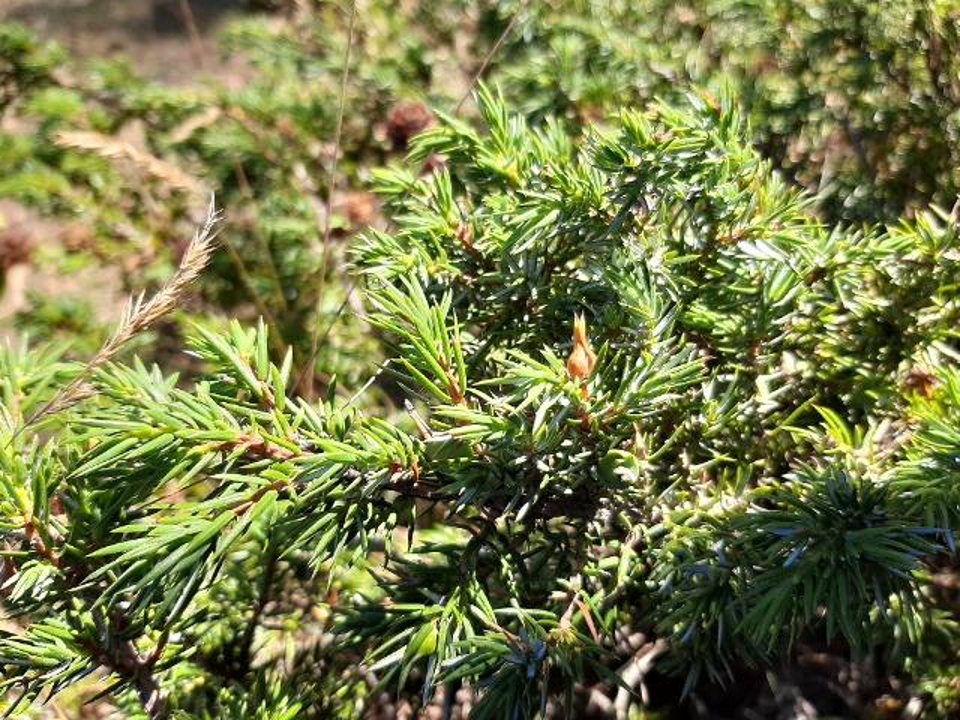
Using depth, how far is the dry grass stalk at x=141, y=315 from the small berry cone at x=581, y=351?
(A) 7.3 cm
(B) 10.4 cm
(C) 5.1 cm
(A) 7.3 cm
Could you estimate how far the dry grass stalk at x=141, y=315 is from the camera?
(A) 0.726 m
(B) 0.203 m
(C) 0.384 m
(B) 0.203 m
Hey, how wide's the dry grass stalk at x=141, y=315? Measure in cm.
0.5 cm
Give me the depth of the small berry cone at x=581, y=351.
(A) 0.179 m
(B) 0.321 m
(A) 0.179 m
